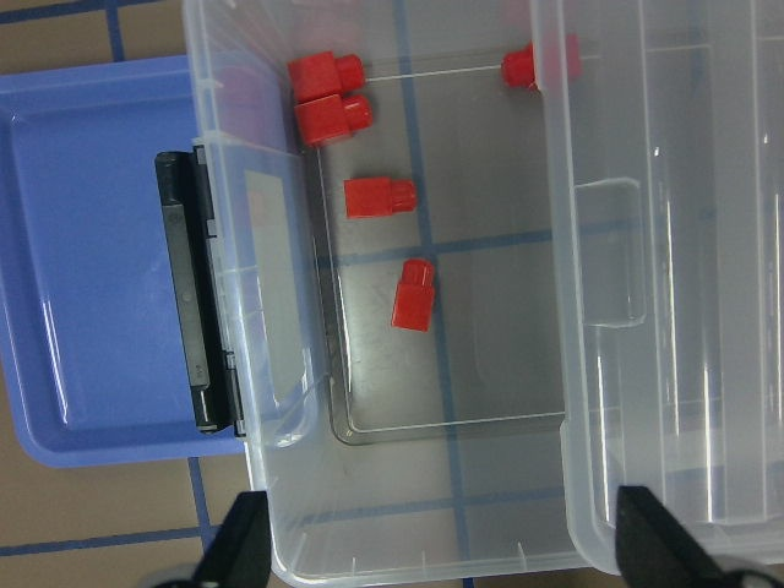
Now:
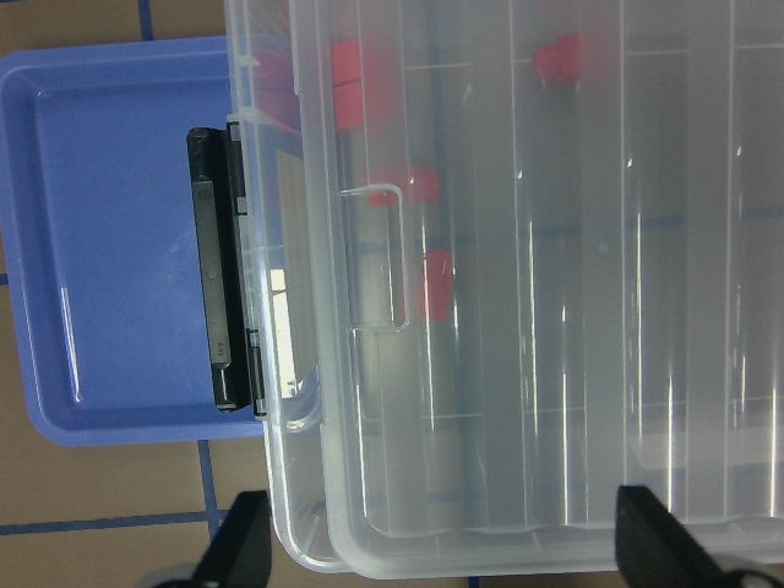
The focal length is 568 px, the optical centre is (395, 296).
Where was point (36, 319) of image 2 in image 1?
[20, 343]
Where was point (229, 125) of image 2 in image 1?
[196, 148]
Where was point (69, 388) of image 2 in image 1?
[57, 411]
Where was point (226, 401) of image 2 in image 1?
[206, 422]
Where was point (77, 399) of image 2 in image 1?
[65, 421]
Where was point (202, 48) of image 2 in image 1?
[173, 66]
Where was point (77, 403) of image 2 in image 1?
[65, 425]
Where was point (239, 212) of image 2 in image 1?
[210, 234]
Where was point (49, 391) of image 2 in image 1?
[37, 414]
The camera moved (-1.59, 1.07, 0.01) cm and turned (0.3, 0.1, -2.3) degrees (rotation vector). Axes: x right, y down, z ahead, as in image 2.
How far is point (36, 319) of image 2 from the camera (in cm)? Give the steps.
Match in image 1: (20, 343)
Lens distortion: small
Corrected for the turn = (20, 343) rotated by (-0.3, -0.1, 2.3) degrees = (17, 331)
Parallax in x = 17 - 36 = -19 px
Pixels from centre = 17 - 395 = -378 px
Depth = (focal length * move right - pixels from centre * move ahead) / parallax = (568 * (-1.59) - (-378) * 0.01) / (-19) = (-903.12 - (-3.78)) / (-19) = -899.34 / (-19) = 47.3 cm
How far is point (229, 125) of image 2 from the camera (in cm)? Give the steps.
Match in image 1: (196, 148)
Lens distortion: small
Corrected for the turn = (196, 148) rotated by (-0.3, -0.1, 2.3) degrees = (201, 143)
Parallax in x = 201 - 229 = -28 px
Pixels from centre = 201 - 395 = -194 px
Depth = (focal length * move right - pixels from centre * move ahead) / parallax = (568 * (-1.59) - (-194) * 0.01) / (-28) = (-903.12 - (-1.94)) / (-28) = -901.18 / (-28) = 32.2 cm
